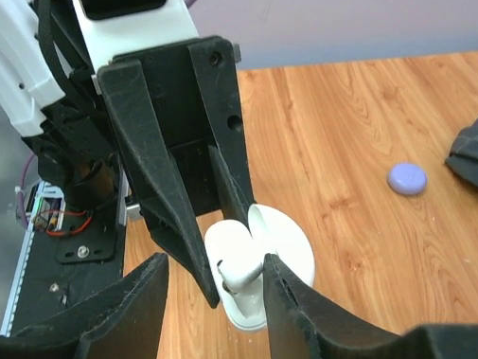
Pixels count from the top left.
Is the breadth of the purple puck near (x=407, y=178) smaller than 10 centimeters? Yes.
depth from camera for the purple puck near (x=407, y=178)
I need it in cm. 48.6 centimeters.
